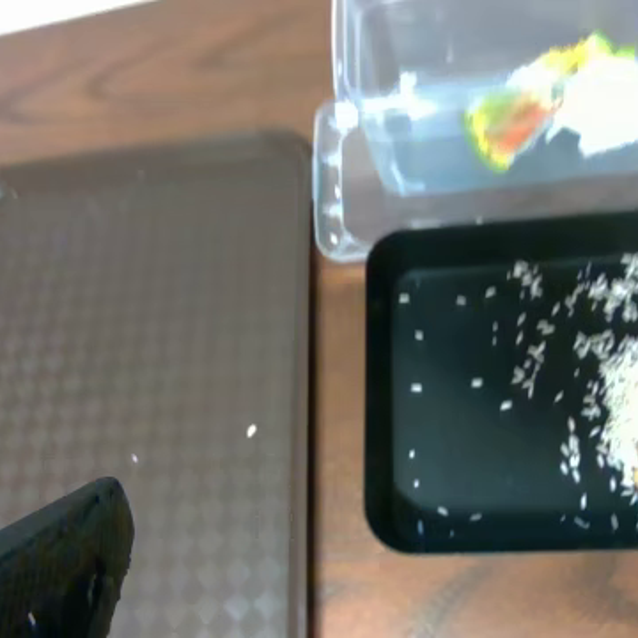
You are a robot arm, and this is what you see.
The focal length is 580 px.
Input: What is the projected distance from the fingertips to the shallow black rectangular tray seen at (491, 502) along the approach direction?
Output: Still 7.0 in.
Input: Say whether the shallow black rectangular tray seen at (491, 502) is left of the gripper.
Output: nope
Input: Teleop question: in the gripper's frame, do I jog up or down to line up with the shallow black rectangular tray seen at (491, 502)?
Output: Move the gripper down.
